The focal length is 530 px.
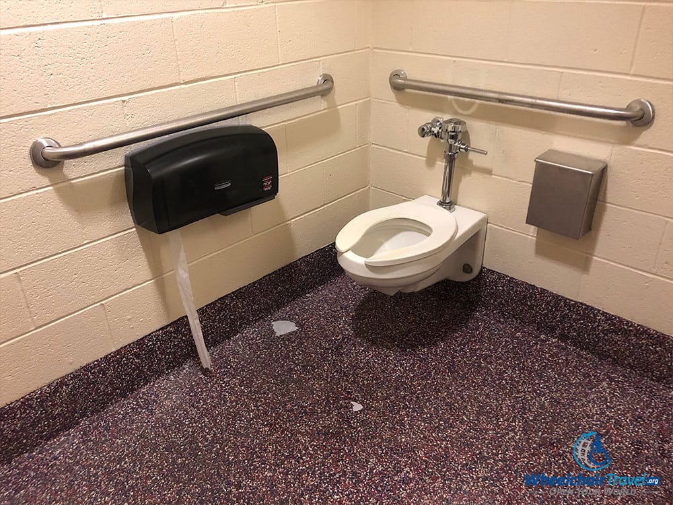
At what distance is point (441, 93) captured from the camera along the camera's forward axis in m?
1.86

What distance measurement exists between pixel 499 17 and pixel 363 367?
1225 mm

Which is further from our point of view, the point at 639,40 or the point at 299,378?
the point at 299,378

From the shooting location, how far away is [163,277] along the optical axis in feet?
5.53

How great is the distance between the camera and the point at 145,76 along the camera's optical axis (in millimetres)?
1447

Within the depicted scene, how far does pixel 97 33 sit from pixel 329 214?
3.60 feet

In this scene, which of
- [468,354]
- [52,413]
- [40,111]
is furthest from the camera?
[468,354]

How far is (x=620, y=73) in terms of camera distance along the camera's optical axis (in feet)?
4.90

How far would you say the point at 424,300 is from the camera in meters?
2.14

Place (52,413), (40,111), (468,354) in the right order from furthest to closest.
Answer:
(468,354)
(52,413)
(40,111)

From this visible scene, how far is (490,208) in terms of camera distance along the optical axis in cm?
193

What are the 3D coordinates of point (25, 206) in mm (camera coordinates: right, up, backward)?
(-781, 116, -1324)

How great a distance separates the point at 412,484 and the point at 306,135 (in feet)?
4.00

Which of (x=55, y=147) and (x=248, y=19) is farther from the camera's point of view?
(x=248, y=19)

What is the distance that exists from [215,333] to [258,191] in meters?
0.56

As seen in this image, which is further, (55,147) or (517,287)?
(517,287)

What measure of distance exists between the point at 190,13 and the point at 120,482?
4.32 ft

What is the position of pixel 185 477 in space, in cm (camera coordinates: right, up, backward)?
(-42, -62, -146)

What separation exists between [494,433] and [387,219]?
2.63 ft

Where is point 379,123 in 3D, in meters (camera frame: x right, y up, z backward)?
(0.18, 0.52, -2.14)

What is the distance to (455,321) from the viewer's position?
202 centimetres

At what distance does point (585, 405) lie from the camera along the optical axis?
1.64m

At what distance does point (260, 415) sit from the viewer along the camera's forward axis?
1.65 meters
